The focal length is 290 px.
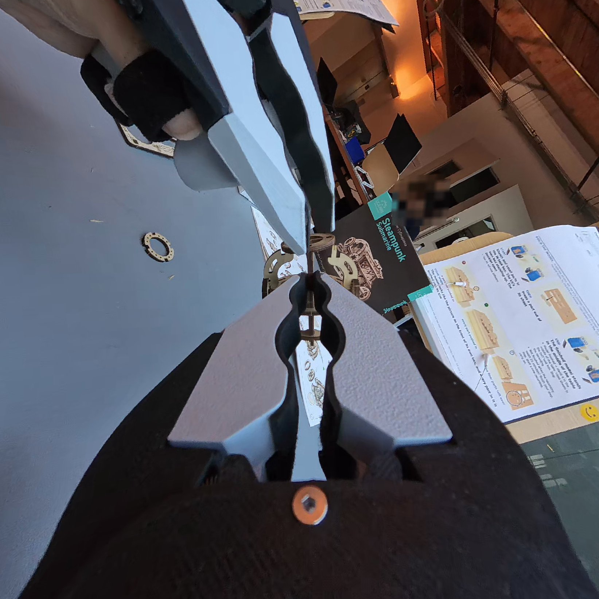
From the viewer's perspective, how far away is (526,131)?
4138mm

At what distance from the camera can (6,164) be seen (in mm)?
178

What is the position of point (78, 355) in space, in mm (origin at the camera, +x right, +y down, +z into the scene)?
(-119, 31, 167)

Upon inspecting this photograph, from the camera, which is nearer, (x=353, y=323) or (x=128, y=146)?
(x=353, y=323)

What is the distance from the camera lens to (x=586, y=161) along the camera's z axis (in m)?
3.642

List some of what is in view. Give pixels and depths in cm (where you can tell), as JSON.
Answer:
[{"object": "thin axle", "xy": [311, 323], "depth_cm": 15.8}, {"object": "loose wooden ring", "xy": [158, 247]}, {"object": "wheel", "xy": [322, 240], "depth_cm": 15.0}]

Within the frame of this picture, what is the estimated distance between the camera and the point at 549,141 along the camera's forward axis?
153.92 inches

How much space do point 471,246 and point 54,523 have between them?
0.619 metres

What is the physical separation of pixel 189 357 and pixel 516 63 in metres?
6.582

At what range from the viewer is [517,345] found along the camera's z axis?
18.17 inches

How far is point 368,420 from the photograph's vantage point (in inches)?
2.63

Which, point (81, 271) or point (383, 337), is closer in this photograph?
point (383, 337)

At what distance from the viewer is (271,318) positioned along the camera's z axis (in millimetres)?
102

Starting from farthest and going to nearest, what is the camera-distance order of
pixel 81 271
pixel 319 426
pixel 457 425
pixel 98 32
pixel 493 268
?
pixel 493 268 → pixel 319 426 → pixel 81 271 → pixel 98 32 → pixel 457 425

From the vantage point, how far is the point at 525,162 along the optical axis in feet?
13.433

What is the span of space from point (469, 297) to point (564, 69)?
5151 mm

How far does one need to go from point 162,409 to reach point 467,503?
6.8 cm

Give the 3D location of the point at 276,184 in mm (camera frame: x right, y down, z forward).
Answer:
(-9, -48, 123)
